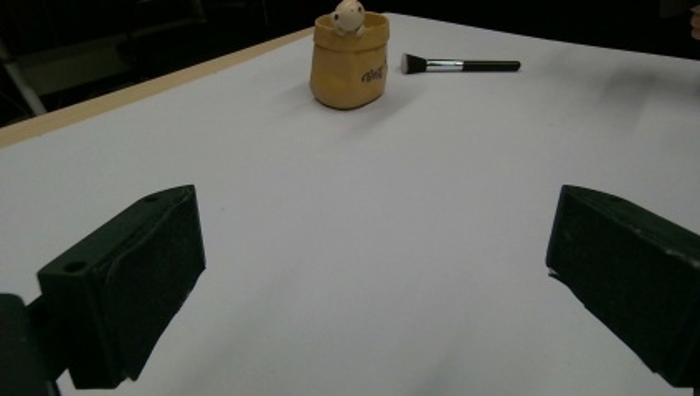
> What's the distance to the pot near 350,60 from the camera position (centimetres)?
34.3 cm
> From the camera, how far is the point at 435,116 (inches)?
14.4 in
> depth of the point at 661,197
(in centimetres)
26.9 cm
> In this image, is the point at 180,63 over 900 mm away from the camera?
Yes
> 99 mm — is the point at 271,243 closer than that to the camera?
No
